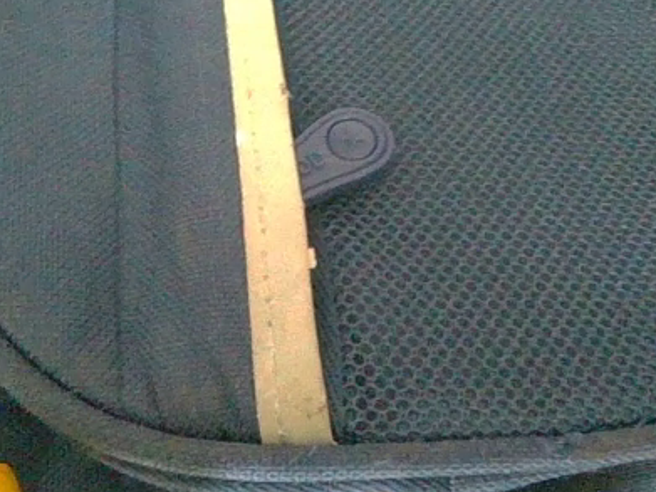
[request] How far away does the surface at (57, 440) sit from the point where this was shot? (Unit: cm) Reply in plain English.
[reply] In camera coordinates, the surface at (57, 440) has a depth of 10.3 cm.
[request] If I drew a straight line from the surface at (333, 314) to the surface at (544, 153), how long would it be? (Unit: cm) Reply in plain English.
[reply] The surface at (333, 314) and the surface at (544, 153) sit about 5.3 cm from each other.
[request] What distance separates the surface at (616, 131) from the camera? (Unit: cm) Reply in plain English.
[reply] Seen from the camera, the surface at (616, 131) lies at a depth of 12.9 cm.
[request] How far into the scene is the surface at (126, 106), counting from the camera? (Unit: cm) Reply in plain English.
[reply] Measured from the camera, the surface at (126, 106) is 12.1 cm away.
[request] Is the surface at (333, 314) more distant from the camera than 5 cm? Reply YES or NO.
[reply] YES
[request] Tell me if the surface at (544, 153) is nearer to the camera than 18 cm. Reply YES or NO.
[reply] YES
